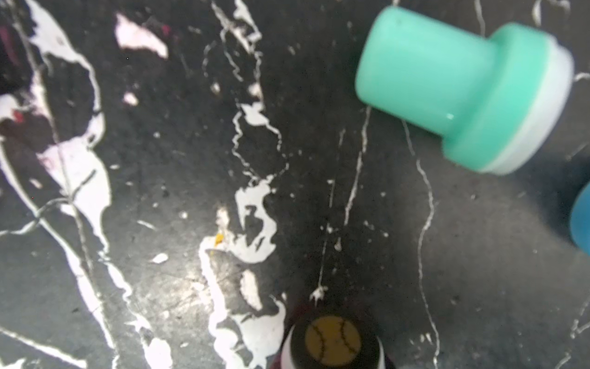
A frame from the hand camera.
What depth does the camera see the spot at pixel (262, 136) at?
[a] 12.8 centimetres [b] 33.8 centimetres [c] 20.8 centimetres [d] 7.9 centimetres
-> d
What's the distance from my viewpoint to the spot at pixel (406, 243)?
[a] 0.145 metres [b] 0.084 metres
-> b
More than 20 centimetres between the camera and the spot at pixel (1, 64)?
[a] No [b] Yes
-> a
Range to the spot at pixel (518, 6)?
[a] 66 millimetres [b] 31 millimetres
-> a
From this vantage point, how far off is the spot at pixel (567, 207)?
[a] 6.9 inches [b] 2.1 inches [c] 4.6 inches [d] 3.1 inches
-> d
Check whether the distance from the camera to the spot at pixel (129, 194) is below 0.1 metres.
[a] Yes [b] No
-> a
